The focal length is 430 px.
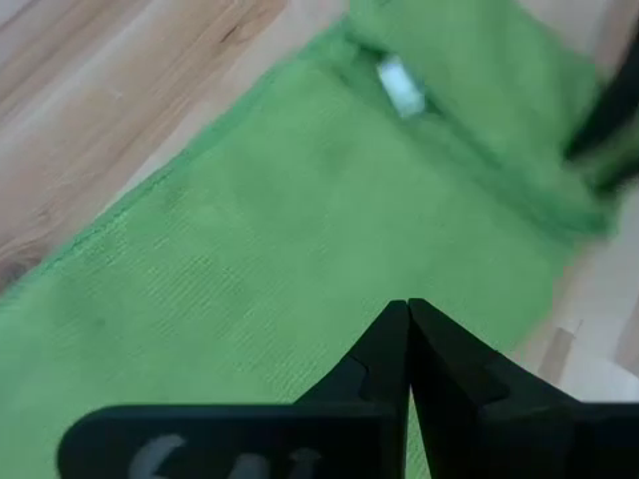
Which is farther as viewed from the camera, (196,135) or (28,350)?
(196,135)

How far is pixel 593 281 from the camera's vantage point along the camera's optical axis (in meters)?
0.181

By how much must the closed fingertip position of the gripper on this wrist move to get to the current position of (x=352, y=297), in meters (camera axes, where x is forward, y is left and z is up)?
(0.059, 0.009, -0.002)

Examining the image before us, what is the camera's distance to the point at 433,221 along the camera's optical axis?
0.180 metres

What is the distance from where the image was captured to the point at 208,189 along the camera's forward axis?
0.172 m

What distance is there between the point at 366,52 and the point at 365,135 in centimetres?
4.3

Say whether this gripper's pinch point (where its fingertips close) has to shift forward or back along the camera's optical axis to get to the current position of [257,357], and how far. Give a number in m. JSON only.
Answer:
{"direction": "forward", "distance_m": 0.050}

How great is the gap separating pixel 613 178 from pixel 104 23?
229 millimetres

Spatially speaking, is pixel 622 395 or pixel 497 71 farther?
pixel 497 71

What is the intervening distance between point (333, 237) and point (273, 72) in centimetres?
7.8

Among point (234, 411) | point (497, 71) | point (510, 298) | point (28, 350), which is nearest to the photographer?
point (234, 411)

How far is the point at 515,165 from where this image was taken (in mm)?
192

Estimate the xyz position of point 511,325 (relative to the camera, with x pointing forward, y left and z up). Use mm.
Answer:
(171, -80, -36)

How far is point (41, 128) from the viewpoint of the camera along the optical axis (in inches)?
6.75

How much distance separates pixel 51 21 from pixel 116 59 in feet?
0.096

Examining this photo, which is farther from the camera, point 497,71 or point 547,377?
point 497,71

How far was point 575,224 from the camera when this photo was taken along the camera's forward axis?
0.616ft

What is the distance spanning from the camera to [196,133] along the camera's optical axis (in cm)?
17.8

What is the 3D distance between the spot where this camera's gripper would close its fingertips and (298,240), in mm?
72

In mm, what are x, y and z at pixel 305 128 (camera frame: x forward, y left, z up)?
(184, 5, 47)

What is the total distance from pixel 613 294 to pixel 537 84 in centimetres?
10.9

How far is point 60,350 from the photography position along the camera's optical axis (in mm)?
151

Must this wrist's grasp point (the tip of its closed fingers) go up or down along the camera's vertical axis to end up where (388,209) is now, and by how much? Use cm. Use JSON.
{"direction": "up", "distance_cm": 3.3}

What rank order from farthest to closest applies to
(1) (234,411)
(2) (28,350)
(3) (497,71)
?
1. (3) (497,71)
2. (2) (28,350)
3. (1) (234,411)

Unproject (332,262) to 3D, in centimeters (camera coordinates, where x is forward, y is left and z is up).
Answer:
(17.0, -0.5, -0.9)

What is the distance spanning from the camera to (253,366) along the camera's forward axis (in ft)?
0.515
